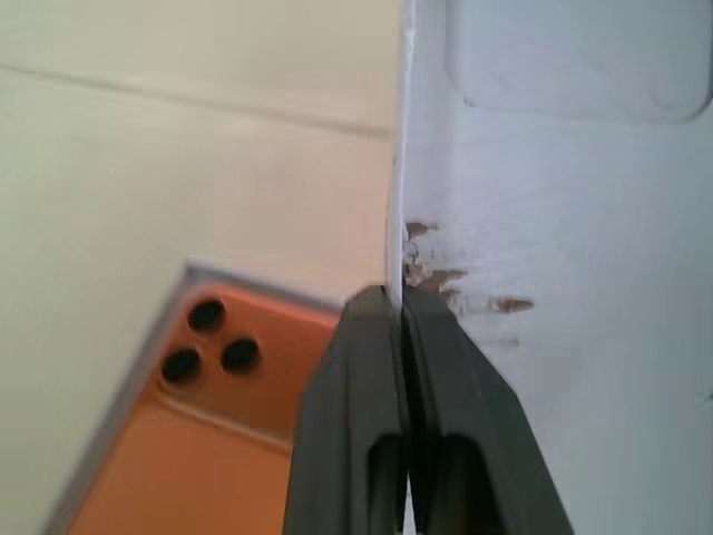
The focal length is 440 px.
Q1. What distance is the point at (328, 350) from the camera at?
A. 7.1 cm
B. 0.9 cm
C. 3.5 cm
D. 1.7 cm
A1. A

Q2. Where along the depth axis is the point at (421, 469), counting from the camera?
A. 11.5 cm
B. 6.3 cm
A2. B

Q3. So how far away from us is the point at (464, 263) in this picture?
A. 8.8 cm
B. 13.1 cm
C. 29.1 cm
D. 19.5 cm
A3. B

